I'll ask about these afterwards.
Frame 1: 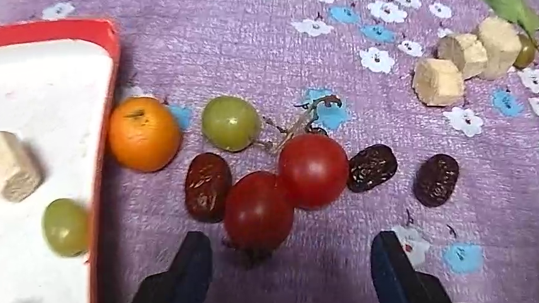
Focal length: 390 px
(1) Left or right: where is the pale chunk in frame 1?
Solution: left
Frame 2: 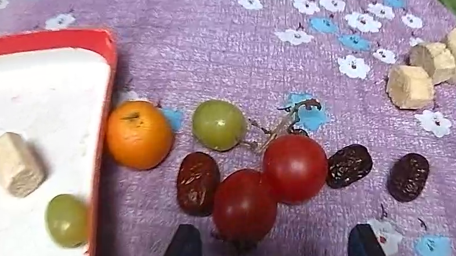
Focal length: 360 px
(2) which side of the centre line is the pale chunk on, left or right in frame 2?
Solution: left
